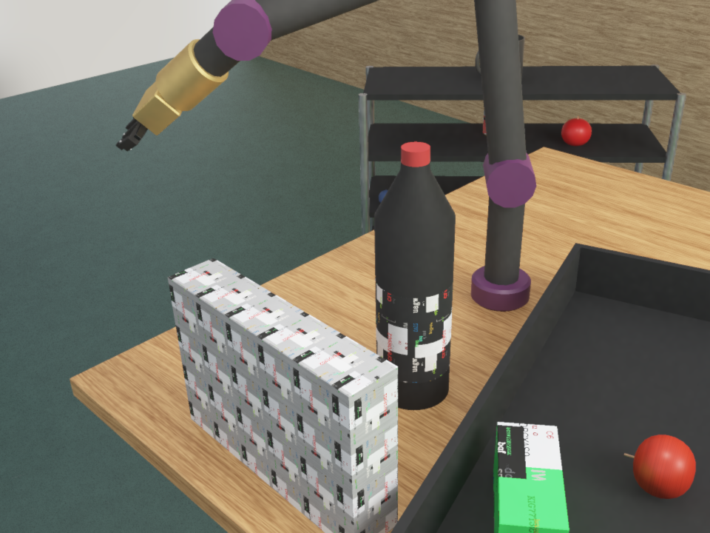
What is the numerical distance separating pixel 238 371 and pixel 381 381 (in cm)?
17.8

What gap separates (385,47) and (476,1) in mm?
3478

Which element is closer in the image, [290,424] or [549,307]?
[290,424]

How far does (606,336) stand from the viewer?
40.81 inches

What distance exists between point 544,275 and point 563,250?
8.9 cm

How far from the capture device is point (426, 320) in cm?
86.1

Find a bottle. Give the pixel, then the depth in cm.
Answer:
(415, 280), 83.4 cm

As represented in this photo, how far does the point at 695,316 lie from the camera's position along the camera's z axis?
1.066 metres

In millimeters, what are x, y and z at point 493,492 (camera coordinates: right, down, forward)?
(141, 230, 797)

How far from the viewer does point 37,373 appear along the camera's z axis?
2.233m

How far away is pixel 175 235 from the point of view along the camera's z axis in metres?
2.970

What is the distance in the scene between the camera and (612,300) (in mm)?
1113

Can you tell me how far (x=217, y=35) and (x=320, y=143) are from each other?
2.936 m

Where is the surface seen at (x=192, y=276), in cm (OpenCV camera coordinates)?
(-17.1, 1.0, 82.1)

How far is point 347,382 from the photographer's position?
658mm

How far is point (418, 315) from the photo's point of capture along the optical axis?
2.809 ft

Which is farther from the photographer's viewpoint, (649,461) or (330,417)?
(649,461)

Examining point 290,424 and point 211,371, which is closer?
point 290,424
